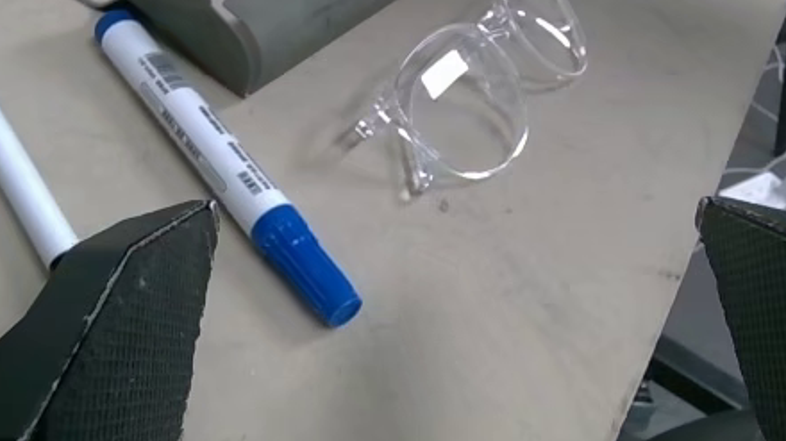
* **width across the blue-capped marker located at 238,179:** 1.1 cm
